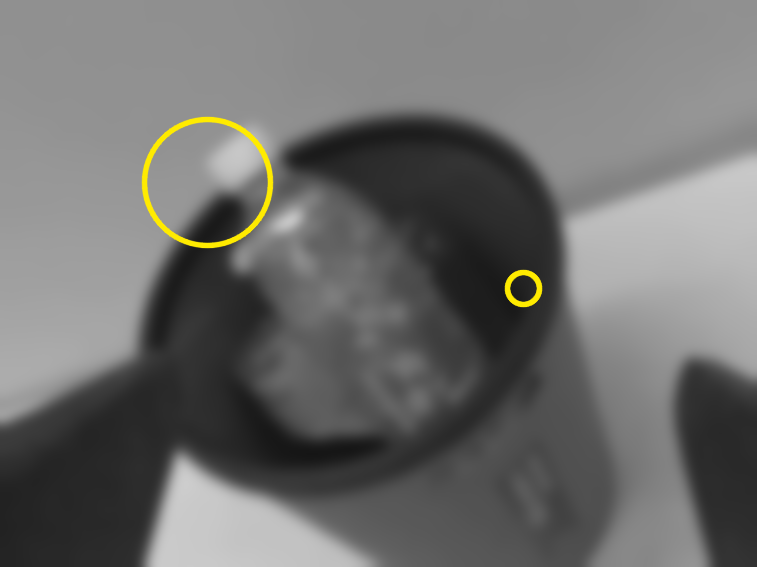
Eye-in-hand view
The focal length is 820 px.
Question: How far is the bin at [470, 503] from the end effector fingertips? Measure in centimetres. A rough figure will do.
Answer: From the end effector fingertips to the bin at [470, 503] it is 21 cm.

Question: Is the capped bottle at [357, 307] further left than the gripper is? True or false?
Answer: True

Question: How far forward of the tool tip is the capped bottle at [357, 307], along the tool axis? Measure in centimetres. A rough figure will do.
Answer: Only counting the approach direction, the capped bottle at [357, 307] is forward of the fingertip plane by 13 cm.

